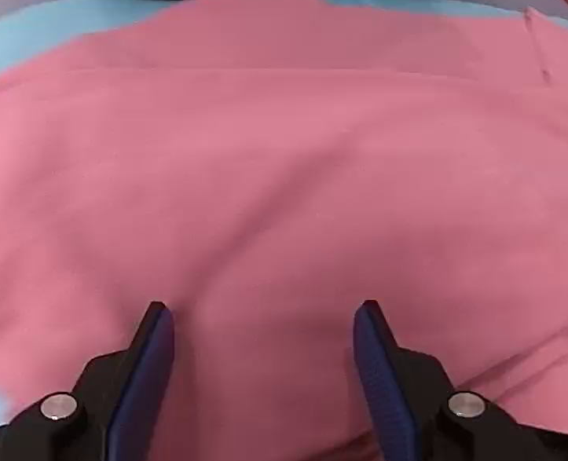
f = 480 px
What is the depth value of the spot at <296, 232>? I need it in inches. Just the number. 5.8
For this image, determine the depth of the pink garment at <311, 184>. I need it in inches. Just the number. 6.2
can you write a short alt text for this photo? a robot gripper's view of soft, lightly creased material laid over a light blue surface.
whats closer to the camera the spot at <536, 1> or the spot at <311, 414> spot at <311, 414>
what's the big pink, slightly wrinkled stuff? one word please fabric
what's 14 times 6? 14 times 6 is 84.
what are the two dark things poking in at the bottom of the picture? gripper fingers
